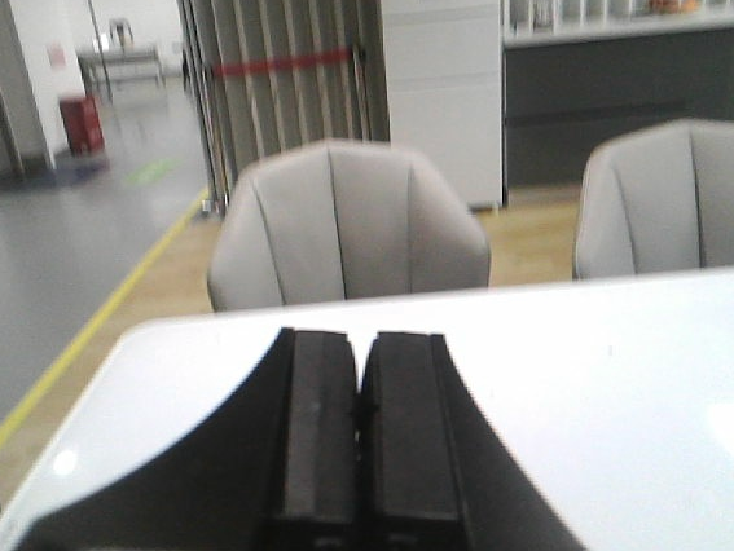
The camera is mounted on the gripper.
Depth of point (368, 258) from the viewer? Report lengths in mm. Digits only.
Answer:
1194
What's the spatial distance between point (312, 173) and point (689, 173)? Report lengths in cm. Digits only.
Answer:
66.0
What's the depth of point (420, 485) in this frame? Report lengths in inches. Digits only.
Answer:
3.1
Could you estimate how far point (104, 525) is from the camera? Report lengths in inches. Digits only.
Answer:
2.6
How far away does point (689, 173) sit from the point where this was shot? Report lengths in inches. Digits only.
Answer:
42.7
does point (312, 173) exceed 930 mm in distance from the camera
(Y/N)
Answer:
Y.
